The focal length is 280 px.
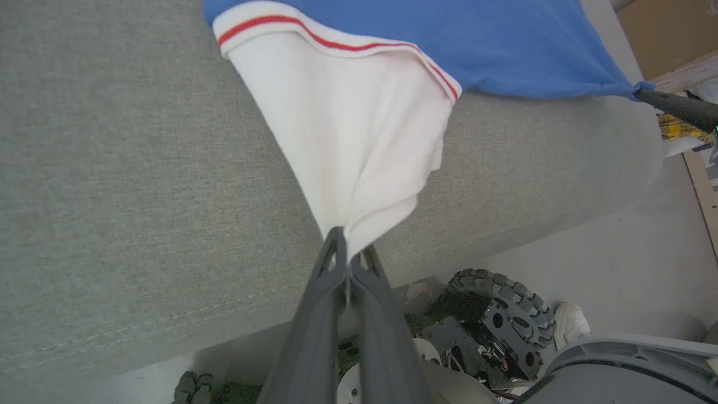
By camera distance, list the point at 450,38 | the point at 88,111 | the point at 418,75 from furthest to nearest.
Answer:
1. the point at 450,38
2. the point at 418,75
3. the point at 88,111

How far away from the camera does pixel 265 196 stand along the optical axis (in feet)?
0.512

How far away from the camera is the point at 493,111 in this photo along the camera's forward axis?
0.250 meters

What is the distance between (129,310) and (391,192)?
13.6 centimetres

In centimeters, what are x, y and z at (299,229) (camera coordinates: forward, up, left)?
(16.4, -0.8, 3.5)

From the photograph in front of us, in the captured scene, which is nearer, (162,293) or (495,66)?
(162,293)

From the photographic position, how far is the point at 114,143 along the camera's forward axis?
0.126 meters

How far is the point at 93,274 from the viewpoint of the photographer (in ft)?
0.394

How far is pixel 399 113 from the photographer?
14.2 centimetres

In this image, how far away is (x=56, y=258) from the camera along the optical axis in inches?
4.50

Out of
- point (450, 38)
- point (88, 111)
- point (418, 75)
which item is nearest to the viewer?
point (88, 111)

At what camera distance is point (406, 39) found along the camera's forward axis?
0.619 feet

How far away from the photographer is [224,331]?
0.478ft

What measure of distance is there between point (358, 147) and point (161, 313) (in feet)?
0.413

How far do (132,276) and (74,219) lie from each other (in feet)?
0.116

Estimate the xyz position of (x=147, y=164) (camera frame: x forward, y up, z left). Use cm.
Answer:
(13.2, 2.5, 10.3)

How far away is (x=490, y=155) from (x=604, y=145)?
252 millimetres

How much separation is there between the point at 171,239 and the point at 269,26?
4.48 inches

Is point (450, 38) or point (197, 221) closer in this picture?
point (197, 221)

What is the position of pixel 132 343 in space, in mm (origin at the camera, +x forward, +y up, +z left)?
(127, -61, 108)

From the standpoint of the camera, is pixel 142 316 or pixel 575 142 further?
pixel 575 142

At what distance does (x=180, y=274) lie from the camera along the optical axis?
136mm

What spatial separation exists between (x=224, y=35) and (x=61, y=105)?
0.081 m
